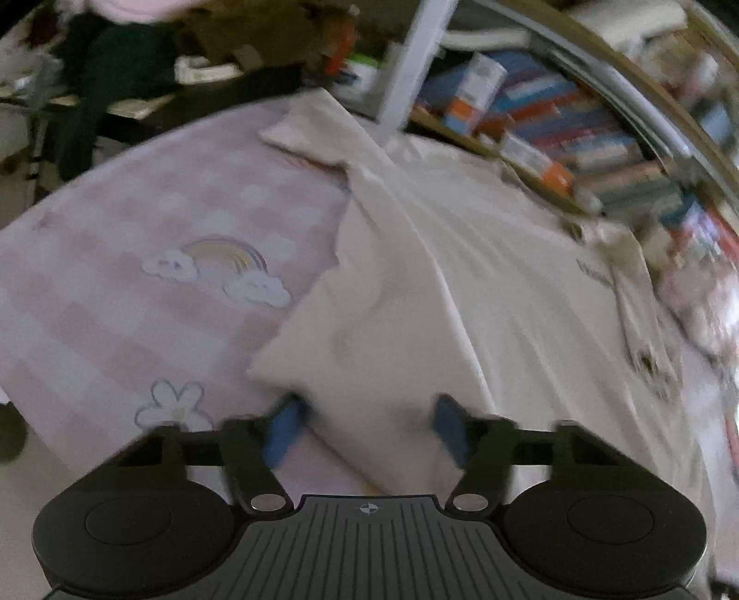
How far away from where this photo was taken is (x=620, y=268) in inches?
17.96

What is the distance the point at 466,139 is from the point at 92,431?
591mm

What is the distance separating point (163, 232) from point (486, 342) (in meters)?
0.242

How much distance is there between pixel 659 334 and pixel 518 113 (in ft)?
1.430

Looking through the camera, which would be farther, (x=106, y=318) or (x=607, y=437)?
(x=607, y=437)

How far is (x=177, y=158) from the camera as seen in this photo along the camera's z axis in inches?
10.69

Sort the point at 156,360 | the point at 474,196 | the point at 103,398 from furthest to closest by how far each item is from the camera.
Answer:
the point at 474,196 → the point at 156,360 → the point at 103,398

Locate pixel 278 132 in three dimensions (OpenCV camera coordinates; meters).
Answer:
(-0.110, -0.223, 0.363)

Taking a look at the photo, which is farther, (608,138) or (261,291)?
(608,138)

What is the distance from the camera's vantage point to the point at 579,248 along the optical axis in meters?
0.441

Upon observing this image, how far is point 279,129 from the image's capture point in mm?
368

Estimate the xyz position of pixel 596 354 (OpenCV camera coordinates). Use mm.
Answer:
(216, 34, 278)

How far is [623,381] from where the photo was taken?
26.7 cm

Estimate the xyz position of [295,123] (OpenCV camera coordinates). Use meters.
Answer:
(-0.097, -0.252, 0.390)

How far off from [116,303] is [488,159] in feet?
1.835

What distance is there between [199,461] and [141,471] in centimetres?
1.9

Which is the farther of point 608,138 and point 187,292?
point 608,138

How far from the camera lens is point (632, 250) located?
0.439m

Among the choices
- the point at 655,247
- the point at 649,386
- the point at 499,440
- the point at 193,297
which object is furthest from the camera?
the point at 655,247

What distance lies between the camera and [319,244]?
0.806ft

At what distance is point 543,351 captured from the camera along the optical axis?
0.826ft

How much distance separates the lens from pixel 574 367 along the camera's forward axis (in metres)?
0.253

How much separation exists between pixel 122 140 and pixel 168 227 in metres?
0.266
